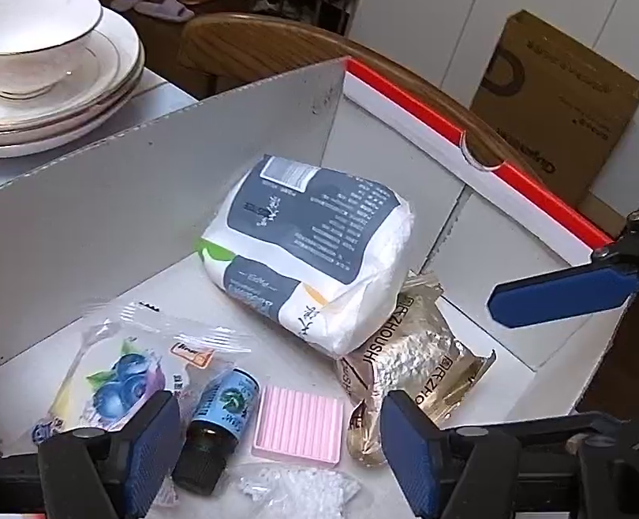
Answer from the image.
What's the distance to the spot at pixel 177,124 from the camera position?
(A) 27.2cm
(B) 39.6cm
(A) 27.2cm
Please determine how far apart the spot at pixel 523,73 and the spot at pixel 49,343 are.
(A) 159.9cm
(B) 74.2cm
(A) 159.9cm
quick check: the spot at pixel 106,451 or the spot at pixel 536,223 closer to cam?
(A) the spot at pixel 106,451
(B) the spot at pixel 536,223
(A) the spot at pixel 106,451
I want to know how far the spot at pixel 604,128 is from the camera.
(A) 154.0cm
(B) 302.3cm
(A) 154.0cm
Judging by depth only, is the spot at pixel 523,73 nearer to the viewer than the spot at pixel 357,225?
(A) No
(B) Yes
(A) No
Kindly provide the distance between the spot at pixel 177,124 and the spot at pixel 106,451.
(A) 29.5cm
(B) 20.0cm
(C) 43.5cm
(B) 20.0cm
